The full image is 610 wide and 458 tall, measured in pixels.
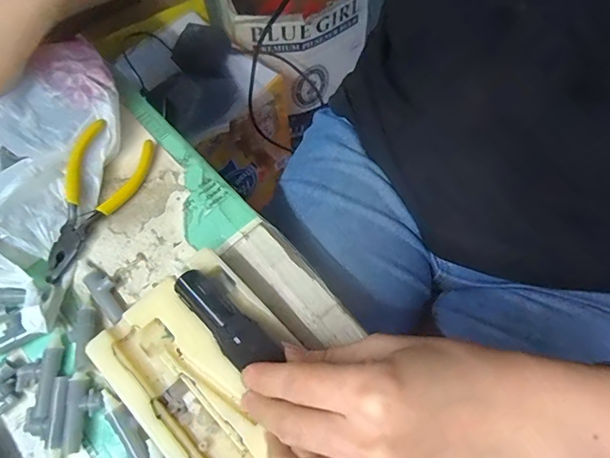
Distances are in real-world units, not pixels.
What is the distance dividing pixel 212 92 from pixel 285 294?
530 mm

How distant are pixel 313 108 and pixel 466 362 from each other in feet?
2.84

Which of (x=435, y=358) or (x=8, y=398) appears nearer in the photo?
(x=435, y=358)

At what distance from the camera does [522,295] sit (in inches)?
13.42

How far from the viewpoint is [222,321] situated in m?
0.23

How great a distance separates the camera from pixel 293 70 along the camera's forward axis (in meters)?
0.85

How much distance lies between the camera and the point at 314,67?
34.62 inches

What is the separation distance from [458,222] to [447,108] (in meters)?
0.09

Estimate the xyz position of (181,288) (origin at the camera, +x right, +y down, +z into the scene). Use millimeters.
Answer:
(-71, 34, 240)

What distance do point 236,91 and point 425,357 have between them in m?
0.62

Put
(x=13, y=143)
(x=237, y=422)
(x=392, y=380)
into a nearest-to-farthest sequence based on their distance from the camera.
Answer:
(x=392, y=380)
(x=237, y=422)
(x=13, y=143)

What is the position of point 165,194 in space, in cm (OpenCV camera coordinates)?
(-9.9, -2.4, 29.8)

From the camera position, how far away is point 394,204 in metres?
0.35

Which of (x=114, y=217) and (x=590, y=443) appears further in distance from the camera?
(x=114, y=217)

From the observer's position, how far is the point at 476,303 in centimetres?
35.3

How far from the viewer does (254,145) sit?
0.76 metres

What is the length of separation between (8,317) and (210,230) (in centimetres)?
13.3

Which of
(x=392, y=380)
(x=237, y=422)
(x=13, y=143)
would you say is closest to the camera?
(x=392, y=380)

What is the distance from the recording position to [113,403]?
23.1 cm

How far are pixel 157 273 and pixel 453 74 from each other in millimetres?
219

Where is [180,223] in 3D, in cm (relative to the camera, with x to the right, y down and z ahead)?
(-8.6, -0.4, 28.9)

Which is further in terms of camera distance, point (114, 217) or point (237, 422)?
point (114, 217)

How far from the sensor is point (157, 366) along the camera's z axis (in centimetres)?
23.6
